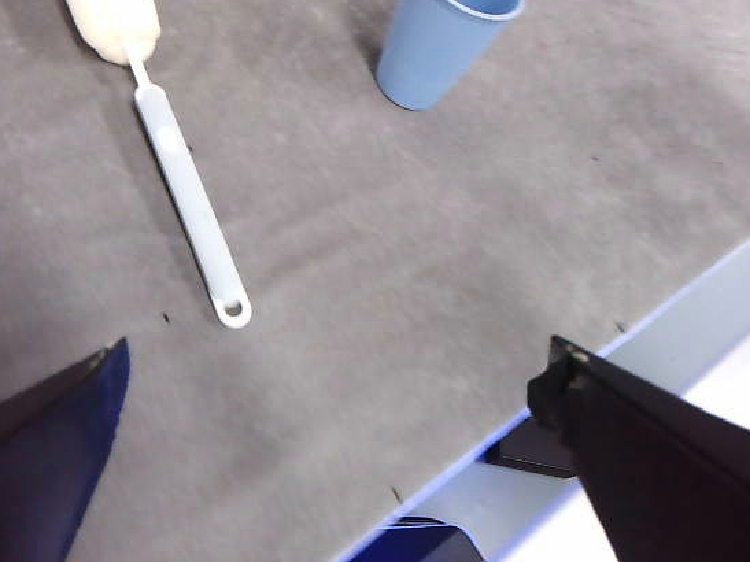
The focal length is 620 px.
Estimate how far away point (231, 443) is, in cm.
32.5
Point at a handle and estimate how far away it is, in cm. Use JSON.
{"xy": [222, 280], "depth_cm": 35.4}
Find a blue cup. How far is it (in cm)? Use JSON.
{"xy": [439, 44], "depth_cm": 43.6}
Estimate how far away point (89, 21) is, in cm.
39.9
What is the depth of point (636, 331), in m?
0.457
